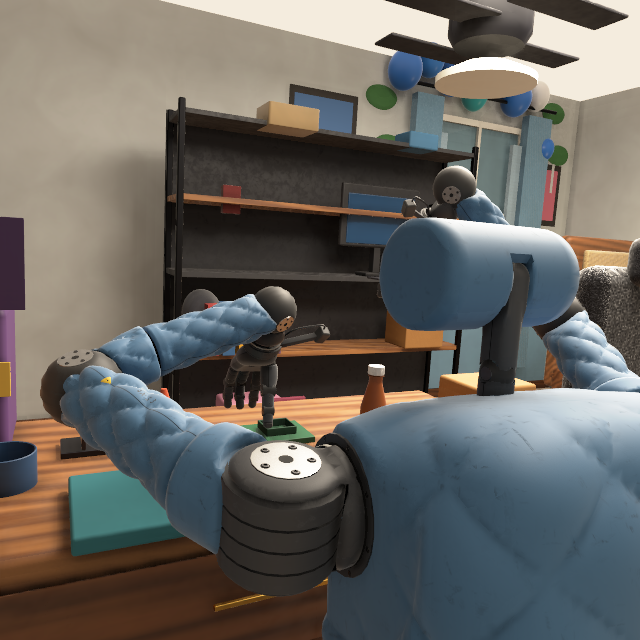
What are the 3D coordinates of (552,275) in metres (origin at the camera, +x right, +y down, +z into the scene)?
(0.245, -0.047, 0.574)

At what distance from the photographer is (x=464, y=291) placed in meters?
0.51

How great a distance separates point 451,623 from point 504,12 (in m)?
2.45

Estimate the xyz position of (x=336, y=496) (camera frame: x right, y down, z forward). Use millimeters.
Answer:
(13, 142, 437)

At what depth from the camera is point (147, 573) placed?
73.4 centimetres

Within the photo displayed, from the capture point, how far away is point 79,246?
3.37m

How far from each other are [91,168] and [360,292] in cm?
187.1

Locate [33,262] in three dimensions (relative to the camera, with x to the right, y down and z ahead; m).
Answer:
(-1.726, -0.346, 3.277)

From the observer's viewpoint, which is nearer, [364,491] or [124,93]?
[364,491]

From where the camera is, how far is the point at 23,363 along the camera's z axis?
3334mm

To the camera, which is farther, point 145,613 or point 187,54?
point 187,54

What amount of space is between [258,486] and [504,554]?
0.18 meters

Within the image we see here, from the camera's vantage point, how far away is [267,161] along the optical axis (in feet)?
10.80

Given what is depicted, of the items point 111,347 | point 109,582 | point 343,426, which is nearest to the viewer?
point 343,426

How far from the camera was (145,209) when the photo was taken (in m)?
3.51

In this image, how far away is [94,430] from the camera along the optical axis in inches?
21.95

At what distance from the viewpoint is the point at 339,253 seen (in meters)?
3.59

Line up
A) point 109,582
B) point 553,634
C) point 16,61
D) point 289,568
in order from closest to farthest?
point 553,634, point 289,568, point 109,582, point 16,61

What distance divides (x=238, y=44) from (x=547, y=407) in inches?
147.86

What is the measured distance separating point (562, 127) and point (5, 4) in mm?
4402

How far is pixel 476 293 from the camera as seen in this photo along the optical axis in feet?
1.71

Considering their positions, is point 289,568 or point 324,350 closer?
point 289,568

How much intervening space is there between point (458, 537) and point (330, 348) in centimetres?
298.6
